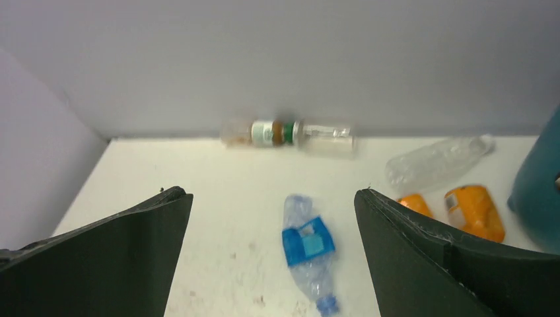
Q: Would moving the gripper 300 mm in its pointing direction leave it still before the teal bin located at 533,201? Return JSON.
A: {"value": false}
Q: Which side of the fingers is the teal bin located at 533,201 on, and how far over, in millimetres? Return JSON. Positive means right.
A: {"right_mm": 356}
